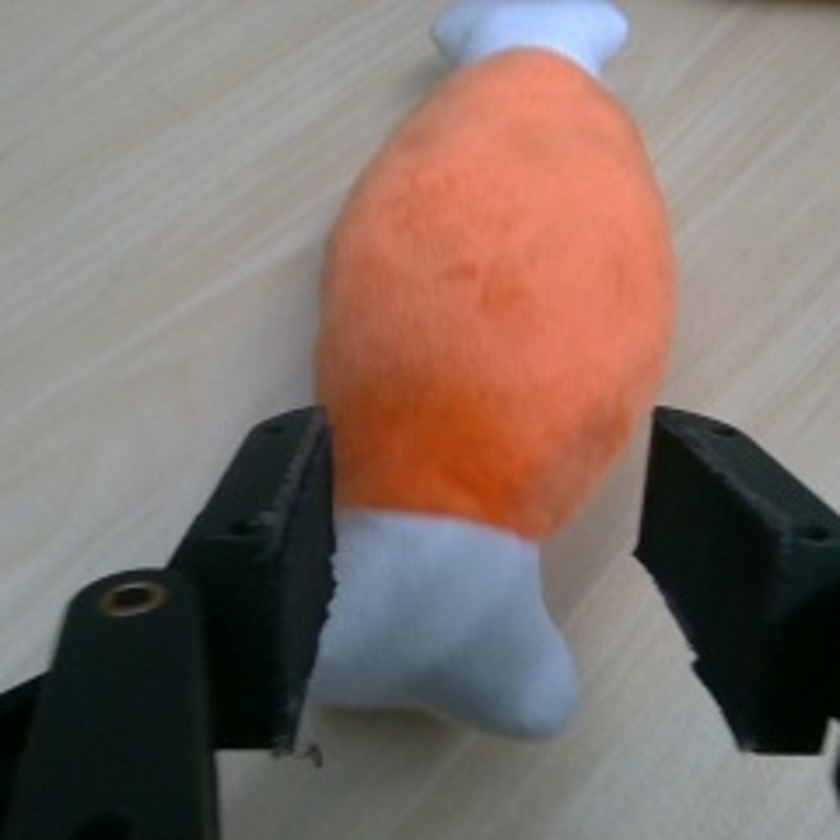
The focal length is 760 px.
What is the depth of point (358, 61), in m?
0.238
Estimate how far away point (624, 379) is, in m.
0.143
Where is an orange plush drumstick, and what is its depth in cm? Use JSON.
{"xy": [491, 341], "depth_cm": 13.5}
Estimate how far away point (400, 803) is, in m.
0.148
